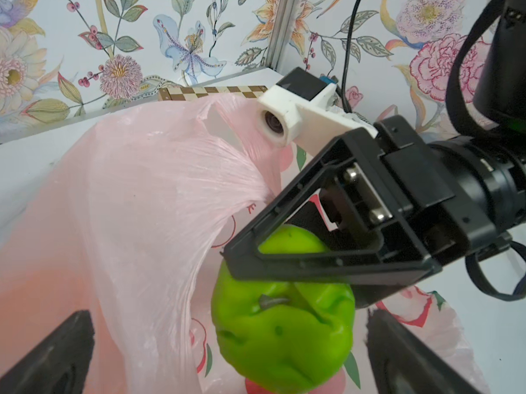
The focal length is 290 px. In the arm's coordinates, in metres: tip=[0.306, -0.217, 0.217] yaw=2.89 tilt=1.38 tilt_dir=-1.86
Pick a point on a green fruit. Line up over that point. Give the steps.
Green fruit: at (283, 337)
Going straight down, the gripper lands: below the picture
Offset right in the picture ≈ 0.025 m
Offset up in the picture ≈ 0.008 m
Picture right, in the arm's axes = (cos(yaw), sin(yaw)) = (cos(2.89), sin(2.89)) = (-0.969, 0.249)
Picture up, in the arm's axes = (-sin(yaw), cos(yaw)) = (-0.249, -0.969)
Move = offset right · picture right + offset up · picture up = 0.025 · (-0.969, 0.249) + 0.008 · (-0.249, -0.969) = (-0.026, -0.002) m
New position = tip + move = (0.306, -0.217) + (-0.026, -0.002) = (0.280, -0.219) m
Distance to move = √((-0.026)² + (-0.002)²) = 0.026 m
Already lined up (within 0.02 m)? 0.026 ≥ 0.02, so no
